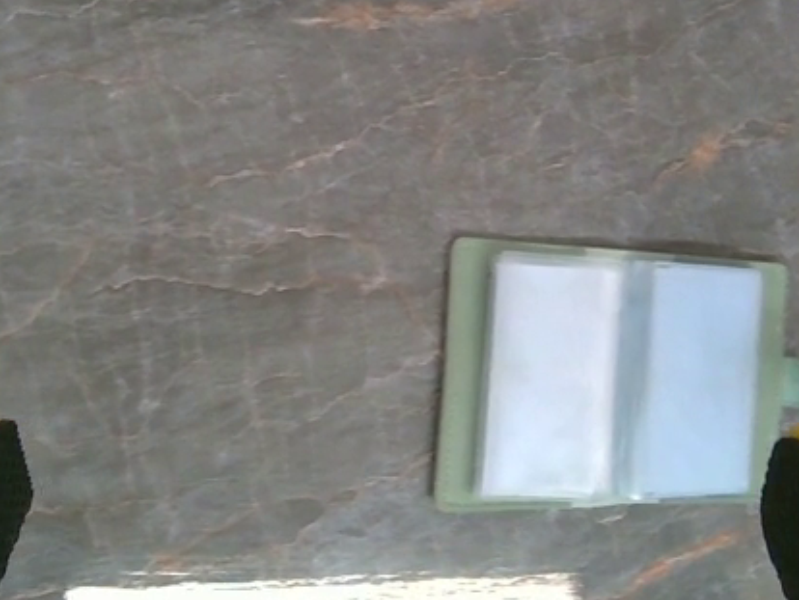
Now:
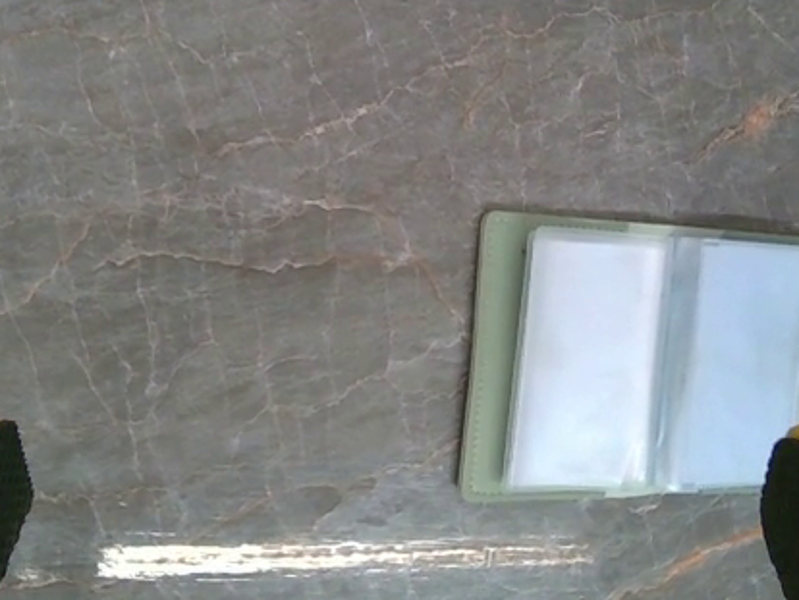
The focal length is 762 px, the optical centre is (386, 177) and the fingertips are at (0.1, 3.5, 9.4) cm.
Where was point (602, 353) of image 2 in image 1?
[564, 370]
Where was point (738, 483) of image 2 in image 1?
[698, 493]
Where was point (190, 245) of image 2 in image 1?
[181, 270]
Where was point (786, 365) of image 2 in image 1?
[737, 381]
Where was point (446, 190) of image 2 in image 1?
[418, 218]
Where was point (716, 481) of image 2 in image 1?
[677, 491]
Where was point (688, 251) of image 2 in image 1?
[642, 274]
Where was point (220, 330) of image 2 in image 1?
[209, 349]
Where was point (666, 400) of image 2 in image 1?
[627, 414]
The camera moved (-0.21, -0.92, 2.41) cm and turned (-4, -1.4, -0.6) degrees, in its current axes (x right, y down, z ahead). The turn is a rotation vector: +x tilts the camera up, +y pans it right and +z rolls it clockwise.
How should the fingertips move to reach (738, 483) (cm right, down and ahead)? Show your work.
In image 1: (698, 493)
Lens distortion: small
With the camera's turn undone = (698, 493) rotated by (4, 1.4, 0.6) degrees = (708, 438)
Disparity in y = 438 − 483 = -45 px
Pixels from centre = 438 − 177 = 261 px
Depth = (focal length × move down − pixels from centre × move ahead) / disparity = (762 × (-0.92) − 261 × 2.41) / (-45) = (-701.04 − 629.01) / (-45) = -1330.05 / (-45) = 29.6 cm
Right of the camera ≈ 13.8 cm
Down from the camera ≈ 12.0 cm
Offset = (right, down, depth) − fingertips = (13.8, 12.0, 29.6) − (0.1, 3.5, 9.4) = (13.7, 8.5, 20.2) cm
If I closed now, would that point be between the fingertips? no
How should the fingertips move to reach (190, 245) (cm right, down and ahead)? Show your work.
In image 1: (181, 270)
Lens distortion: small
With the camera's turn undone = (181, 270) rotated by (4, 1.4, 0.6) degrees = (201, 214)
Disparity in y = 214 − 245 = -31 px
Pixels from centre = 214 − 177 = 37 px
Depth = (focal length × move down − pixels from centre × move ahead) / disparity = (762 × (-0.92) − 37 × 2.41) / (-31) = (-701.04 − 89.17) / (-31) = -790.21 / (-31) = 25.5 cm
Right of the camera = (x − centre x) × depth / focal length = (190 − 386) × 25.5 / 762 = -6.6 cm
Down from the camera = (y − centre y) × depth / focal length = (245 − 177) × 25.5 / 762 = 2.3 cm
Offset = (right, down, depth) − fingertips = (-6.6, 2.3, 25.5) − (0.1, 3.5, 9.4) = (-6.7, -1.2, 16.1) cm
If I closed now, would that point be between the fingertips? no
